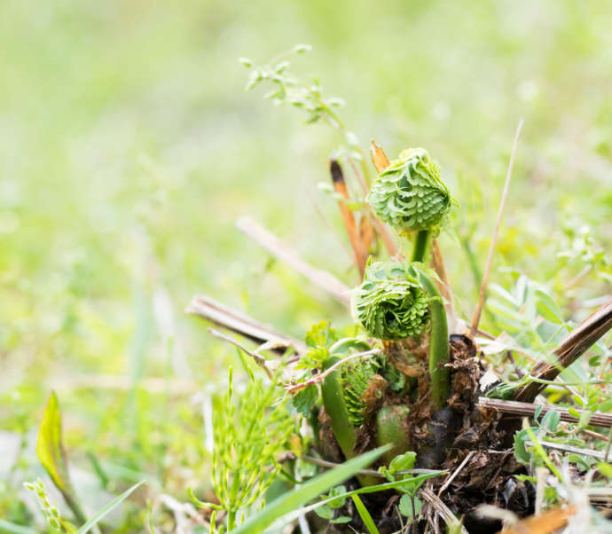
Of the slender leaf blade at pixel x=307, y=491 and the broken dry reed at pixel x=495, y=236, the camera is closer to the slender leaf blade.
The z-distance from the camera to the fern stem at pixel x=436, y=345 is 37.8 centimetres.
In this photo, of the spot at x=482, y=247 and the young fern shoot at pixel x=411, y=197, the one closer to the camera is the young fern shoot at pixel x=411, y=197.
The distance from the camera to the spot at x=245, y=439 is 34.8 centimetres.
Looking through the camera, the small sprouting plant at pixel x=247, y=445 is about 35.3 centimetres away.
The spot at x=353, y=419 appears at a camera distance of 38.6 centimetres.
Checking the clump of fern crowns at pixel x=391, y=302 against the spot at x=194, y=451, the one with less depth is the clump of fern crowns at pixel x=391, y=302.
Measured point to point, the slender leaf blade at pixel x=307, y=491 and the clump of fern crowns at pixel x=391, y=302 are 7.9 centimetres apart.
